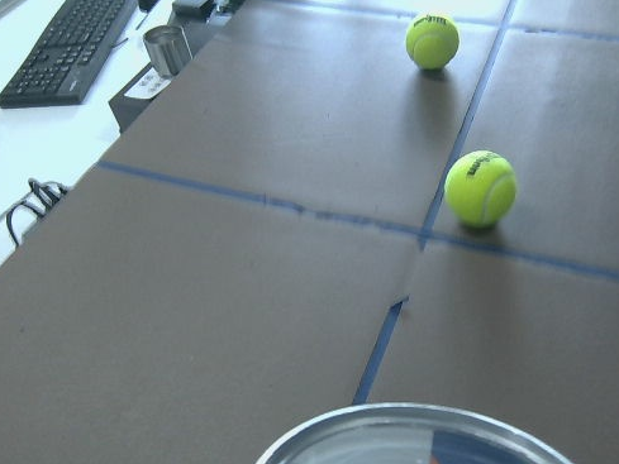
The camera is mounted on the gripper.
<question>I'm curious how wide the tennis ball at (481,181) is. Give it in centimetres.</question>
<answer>6.7 centimetres</answer>
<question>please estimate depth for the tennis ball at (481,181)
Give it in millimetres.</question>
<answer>540 millimetres</answer>
